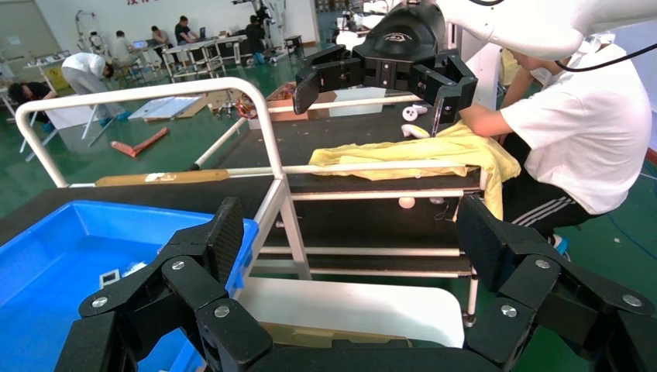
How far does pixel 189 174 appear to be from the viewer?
853mm

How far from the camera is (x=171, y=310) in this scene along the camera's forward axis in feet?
0.34

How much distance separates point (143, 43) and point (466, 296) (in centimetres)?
644.4

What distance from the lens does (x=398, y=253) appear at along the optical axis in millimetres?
1466

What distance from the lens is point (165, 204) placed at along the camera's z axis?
73.9 cm

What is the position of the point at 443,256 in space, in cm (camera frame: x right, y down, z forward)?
(49.1, 28.3, 144.6)

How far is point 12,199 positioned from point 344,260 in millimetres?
2906

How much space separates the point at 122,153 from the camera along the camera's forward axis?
3.23 m

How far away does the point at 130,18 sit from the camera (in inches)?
224.89

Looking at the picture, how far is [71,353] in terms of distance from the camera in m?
0.08

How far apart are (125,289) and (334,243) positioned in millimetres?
1480

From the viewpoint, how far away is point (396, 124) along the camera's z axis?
1.68 m

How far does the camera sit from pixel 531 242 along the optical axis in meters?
0.12

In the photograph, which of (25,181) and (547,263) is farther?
(25,181)

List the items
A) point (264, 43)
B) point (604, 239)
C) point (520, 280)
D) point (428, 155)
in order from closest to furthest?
1. point (520, 280)
2. point (428, 155)
3. point (604, 239)
4. point (264, 43)

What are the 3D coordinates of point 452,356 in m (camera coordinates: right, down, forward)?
(0.026, 0.035, 0.071)

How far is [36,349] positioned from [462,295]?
1.46 m

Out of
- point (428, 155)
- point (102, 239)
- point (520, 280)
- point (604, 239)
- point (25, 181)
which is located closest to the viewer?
point (520, 280)

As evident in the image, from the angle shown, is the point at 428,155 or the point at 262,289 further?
the point at 428,155

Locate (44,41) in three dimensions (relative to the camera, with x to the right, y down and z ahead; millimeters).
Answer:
(-4496, -2350, 5281)

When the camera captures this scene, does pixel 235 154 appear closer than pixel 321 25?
Yes

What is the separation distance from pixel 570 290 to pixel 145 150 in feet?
12.23

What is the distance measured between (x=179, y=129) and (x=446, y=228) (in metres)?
3.25
